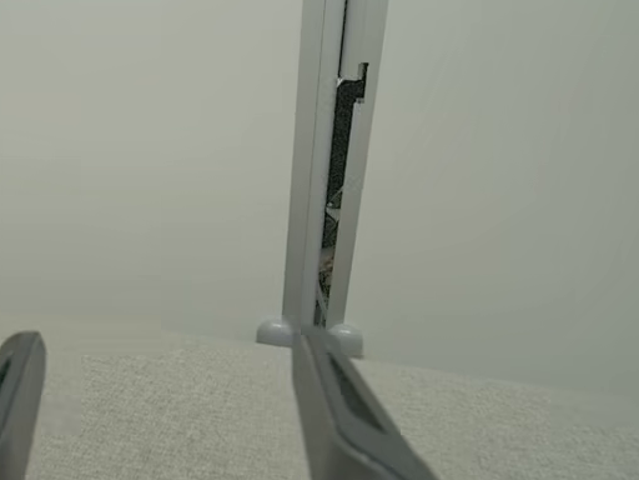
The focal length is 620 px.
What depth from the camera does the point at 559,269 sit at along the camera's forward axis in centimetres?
63.1

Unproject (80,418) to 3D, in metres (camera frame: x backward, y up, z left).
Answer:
(-0.268, -0.083, 0.110)

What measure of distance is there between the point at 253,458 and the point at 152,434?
4.7 cm

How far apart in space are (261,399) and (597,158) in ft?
1.339

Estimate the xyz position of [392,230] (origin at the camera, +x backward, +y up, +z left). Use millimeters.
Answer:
(-635, 8, -66)

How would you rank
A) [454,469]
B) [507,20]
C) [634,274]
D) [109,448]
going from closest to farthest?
[109,448], [454,469], [507,20], [634,274]

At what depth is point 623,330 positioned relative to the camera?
645 mm

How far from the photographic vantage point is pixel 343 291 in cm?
66.2

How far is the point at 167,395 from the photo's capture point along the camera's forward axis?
301 millimetres

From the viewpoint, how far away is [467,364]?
2.209 feet

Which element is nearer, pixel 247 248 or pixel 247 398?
pixel 247 398

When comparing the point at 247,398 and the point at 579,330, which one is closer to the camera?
the point at 247,398

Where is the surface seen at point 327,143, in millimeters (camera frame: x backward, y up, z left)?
(-608, 90, -4)

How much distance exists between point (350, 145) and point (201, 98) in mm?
146

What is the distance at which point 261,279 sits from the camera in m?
0.650

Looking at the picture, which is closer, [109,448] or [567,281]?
[109,448]

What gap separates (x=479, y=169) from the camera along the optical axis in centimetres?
60.7

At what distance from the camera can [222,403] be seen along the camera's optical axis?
0.302 m

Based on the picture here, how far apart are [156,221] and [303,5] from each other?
0.246 meters

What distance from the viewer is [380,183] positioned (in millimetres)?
619

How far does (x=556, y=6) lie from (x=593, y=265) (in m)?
0.226

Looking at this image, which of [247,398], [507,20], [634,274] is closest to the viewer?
[247,398]

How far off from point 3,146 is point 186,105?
21.0 centimetres
